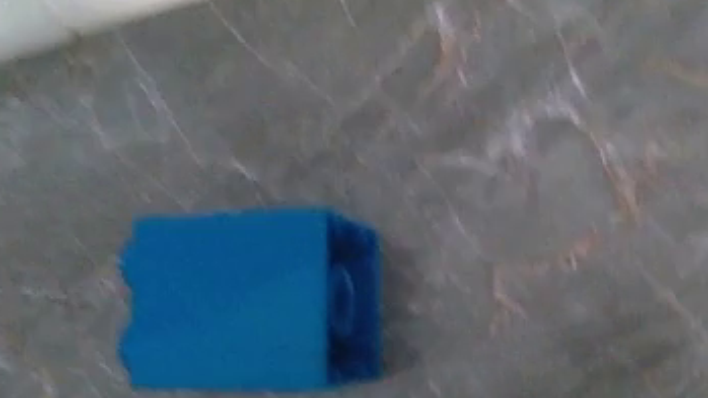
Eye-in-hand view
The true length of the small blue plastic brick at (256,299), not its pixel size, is 0.048 m.
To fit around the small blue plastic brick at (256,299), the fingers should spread 0.031 m.
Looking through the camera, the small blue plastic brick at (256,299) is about 0.138 m away.
